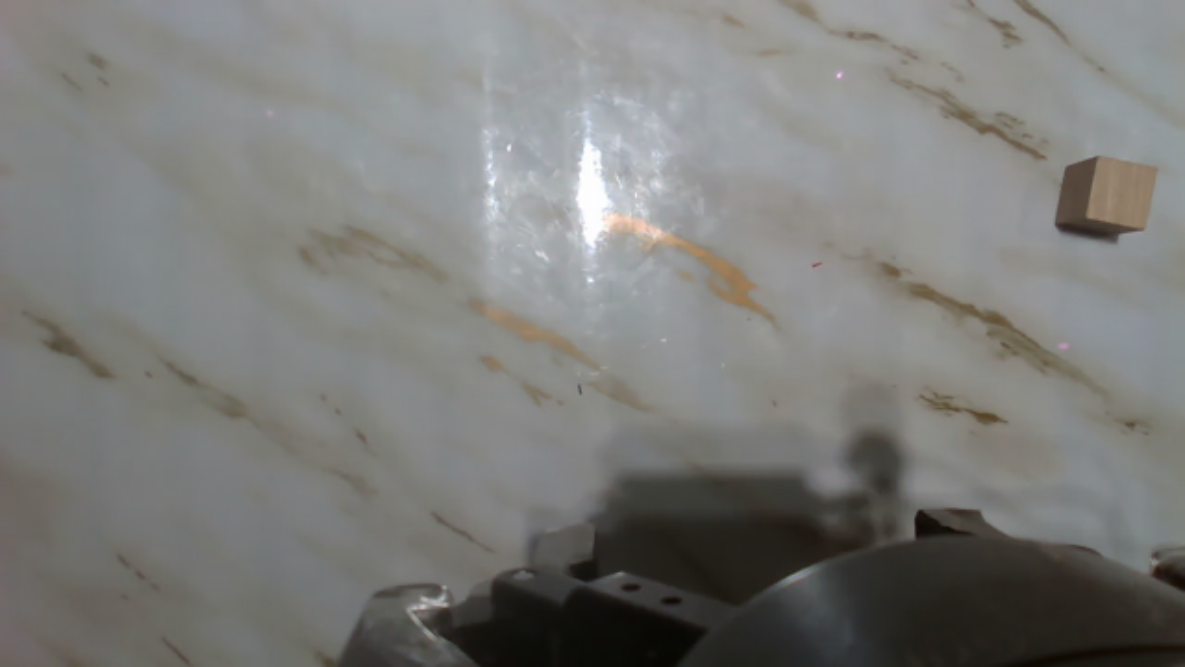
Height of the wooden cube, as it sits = 0.03 m
